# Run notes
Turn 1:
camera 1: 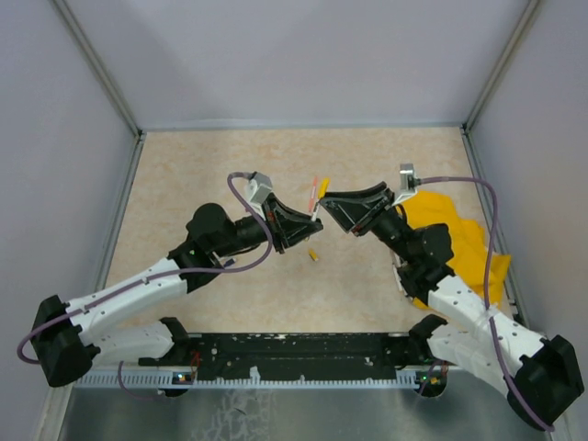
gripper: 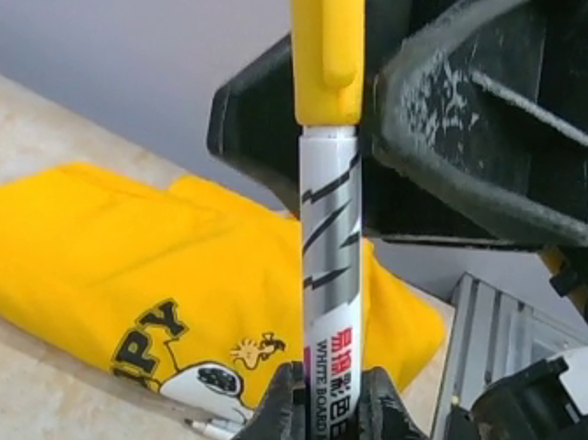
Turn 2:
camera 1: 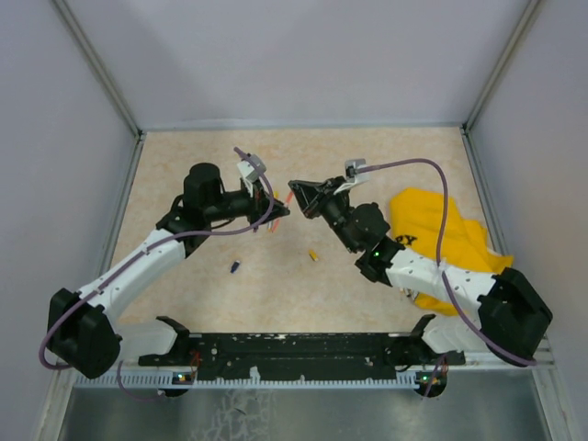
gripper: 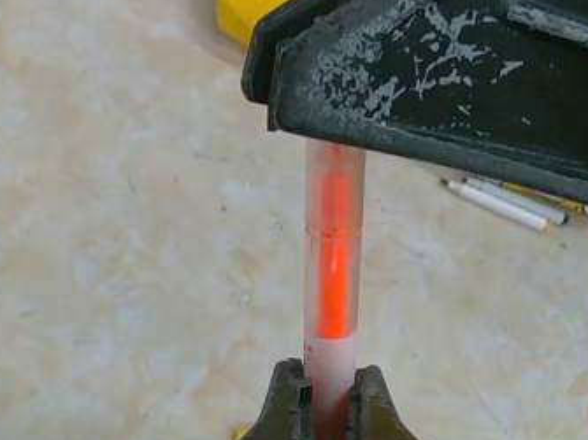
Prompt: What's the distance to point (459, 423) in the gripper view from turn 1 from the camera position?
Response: 580 mm.

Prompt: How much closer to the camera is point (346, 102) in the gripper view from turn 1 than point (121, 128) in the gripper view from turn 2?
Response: 346 mm.

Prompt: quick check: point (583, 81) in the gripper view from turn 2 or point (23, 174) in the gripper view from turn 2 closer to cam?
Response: Point (583, 81) in the gripper view from turn 2.

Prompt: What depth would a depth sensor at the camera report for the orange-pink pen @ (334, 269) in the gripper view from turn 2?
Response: 117 mm.

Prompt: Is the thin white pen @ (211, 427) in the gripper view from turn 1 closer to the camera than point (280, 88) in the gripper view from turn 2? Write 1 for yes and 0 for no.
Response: 0

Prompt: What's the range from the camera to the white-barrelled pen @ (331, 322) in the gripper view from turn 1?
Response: 114 mm.

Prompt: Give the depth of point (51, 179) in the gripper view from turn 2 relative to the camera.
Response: 420 mm.

